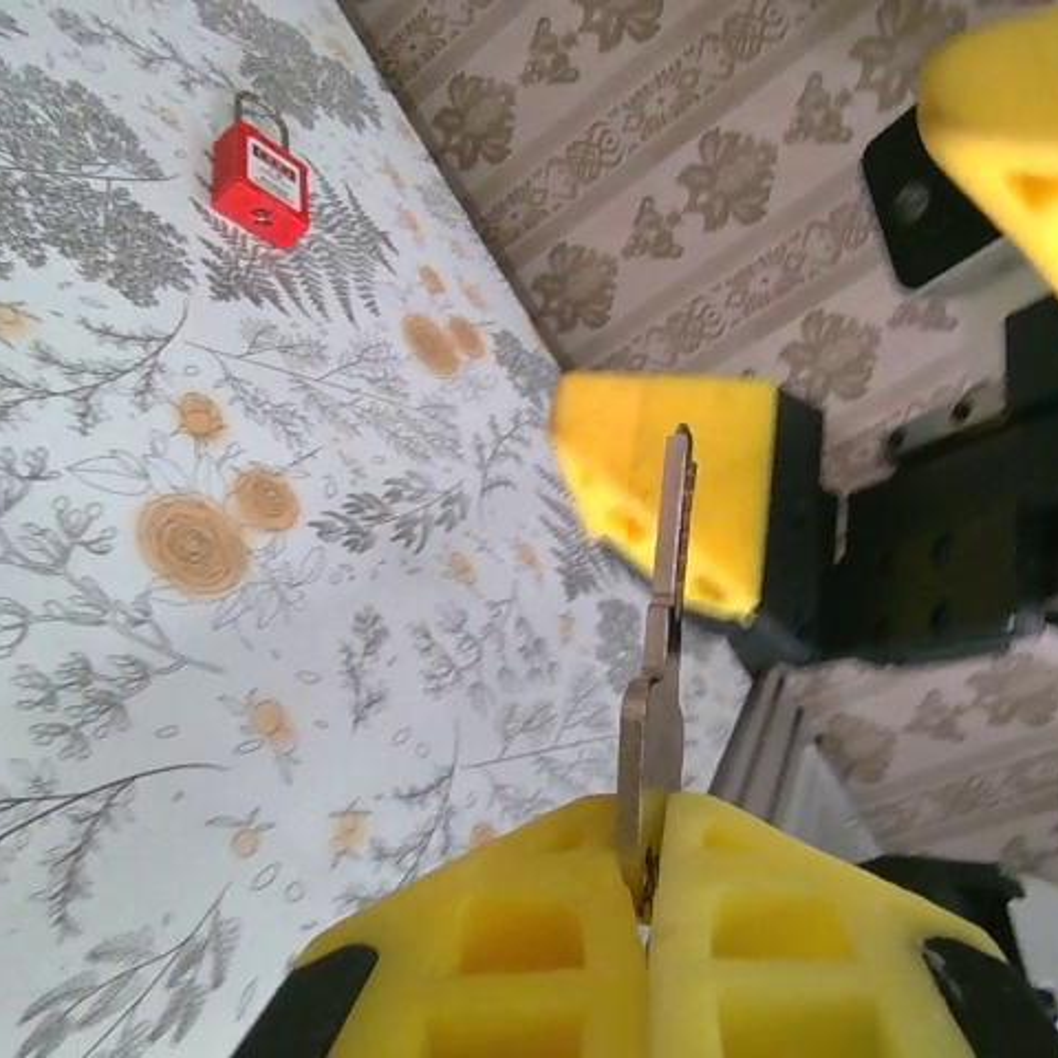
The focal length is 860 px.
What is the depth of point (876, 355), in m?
0.588
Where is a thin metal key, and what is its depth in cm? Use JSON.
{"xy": [651, 721], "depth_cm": 8.3}
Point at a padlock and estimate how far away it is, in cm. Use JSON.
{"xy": [258, 177], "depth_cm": 38.5}
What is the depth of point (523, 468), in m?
0.504
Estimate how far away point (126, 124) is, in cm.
35.9
